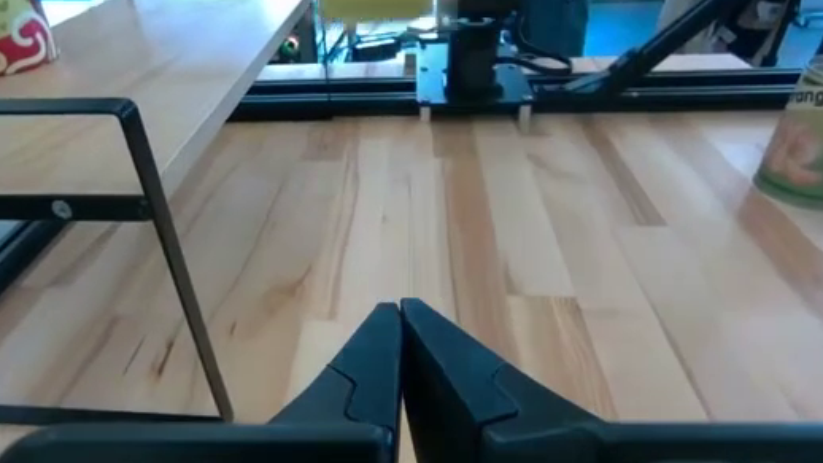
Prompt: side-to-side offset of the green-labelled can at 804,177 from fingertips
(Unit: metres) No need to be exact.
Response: 0.33 metres to the right.

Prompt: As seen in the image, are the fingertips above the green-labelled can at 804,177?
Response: No.

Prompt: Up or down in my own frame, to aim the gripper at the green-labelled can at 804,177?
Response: Down.

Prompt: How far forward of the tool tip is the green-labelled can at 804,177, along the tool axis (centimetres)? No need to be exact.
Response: 28 centimetres.

